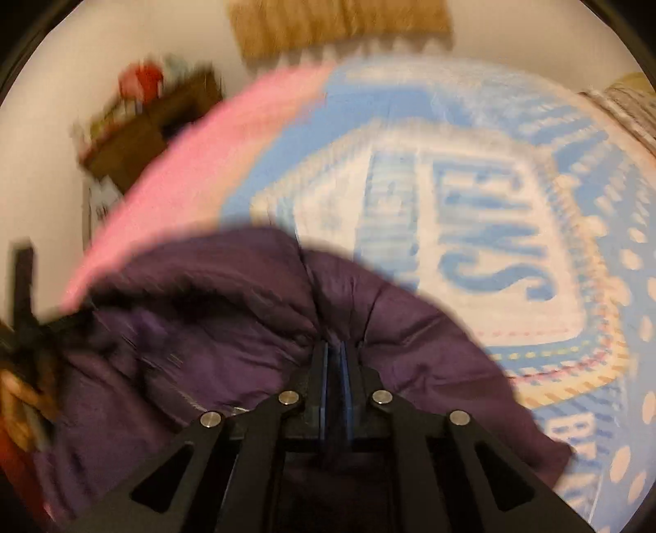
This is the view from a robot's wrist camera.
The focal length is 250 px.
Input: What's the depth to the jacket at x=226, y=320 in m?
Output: Roughly 0.152 m from the viewpoint.
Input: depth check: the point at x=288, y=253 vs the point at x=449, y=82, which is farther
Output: The point at x=449, y=82, it's more distant.
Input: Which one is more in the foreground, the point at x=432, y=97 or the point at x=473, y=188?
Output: Should be the point at x=473, y=188.
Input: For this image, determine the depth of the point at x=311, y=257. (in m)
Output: 0.165 m, roughly.
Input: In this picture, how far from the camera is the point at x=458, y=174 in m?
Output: Its depth is about 0.204 m.
